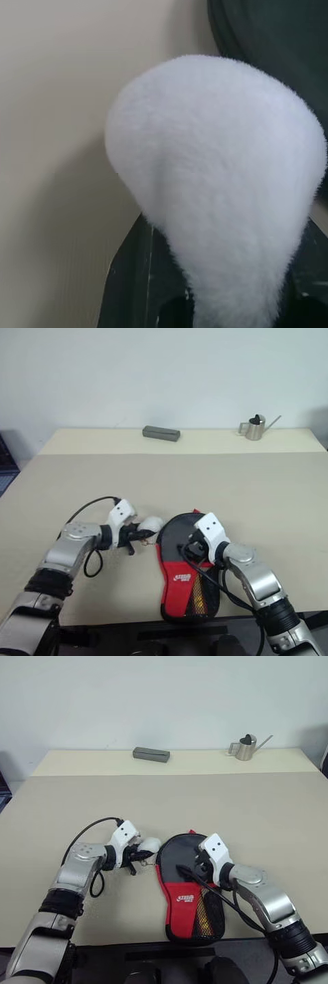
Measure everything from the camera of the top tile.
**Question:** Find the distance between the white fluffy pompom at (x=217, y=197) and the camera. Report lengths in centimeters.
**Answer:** 6.0 centimeters.

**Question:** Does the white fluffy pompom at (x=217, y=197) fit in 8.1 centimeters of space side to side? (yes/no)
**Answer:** Yes.

